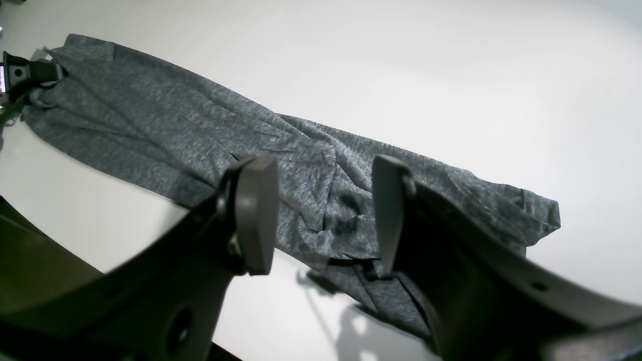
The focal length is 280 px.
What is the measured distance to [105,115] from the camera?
367mm

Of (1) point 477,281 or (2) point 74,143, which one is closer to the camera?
(1) point 477,281

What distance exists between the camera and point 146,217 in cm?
33.0

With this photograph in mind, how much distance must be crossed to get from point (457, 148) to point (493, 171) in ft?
0.143

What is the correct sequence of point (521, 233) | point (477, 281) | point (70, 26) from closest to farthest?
point (477, 281), point (521, 233), point (70, 26)

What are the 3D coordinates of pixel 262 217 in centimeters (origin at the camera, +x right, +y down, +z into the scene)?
(-1.9, 1.2, 8.9)

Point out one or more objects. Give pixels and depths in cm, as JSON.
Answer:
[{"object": "shirt", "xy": [200, 136], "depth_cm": 33.5}]

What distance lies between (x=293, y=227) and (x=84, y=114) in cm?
33.7

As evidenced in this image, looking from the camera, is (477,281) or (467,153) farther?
(467,153)

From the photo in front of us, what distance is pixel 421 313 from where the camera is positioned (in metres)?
0.252

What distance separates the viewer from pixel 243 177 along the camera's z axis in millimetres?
85

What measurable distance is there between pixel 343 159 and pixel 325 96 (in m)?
0.097

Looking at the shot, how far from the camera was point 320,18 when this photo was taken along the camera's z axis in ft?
1.262

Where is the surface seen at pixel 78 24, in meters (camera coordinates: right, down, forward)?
(-0.380, -0.245, 0.423)

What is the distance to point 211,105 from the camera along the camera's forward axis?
0.349 m

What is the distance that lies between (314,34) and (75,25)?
1.251ft

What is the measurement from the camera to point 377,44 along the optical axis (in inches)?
14.20

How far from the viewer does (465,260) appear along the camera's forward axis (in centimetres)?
6.3
